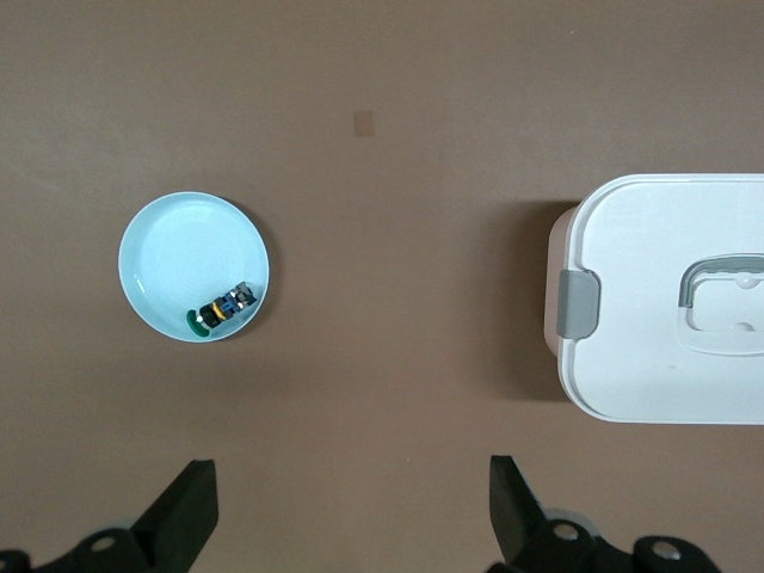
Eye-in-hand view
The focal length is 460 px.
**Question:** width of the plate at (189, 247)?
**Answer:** About 19 cm, judging by the image.

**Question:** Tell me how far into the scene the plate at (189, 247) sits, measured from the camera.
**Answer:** 58 cm or so.

